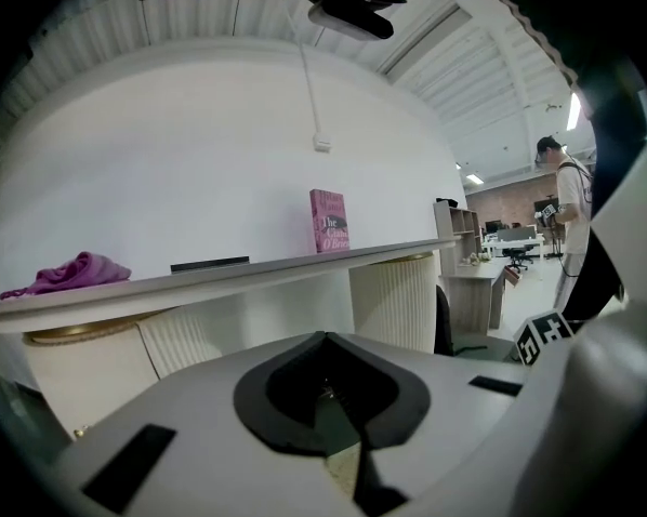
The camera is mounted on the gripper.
Q1. What's the depth of the pink book at column 329, row 219 in this frame, in cm?
A1. 62.7 cm.

Q2. What's the depth of pixel column 446, row 183 in this frame, in cm?
A2. 138.3 cm.

Q3. What's the depth of pixel column 378, row 183 in this frame, in cm?
A3. 93.5 cm.

Q4. What's the depth of pixel column 202, row 221 in this frame, in cm?
A4. 55.2 cm.

Q5. What's the depth of pixel column 368, row 296 in this frame, in cm?
A5. 44.8 cm.

Q6. What's the depth of pixel column 450, row 193 in this frame, in cm?
A6. 141.0 cm.

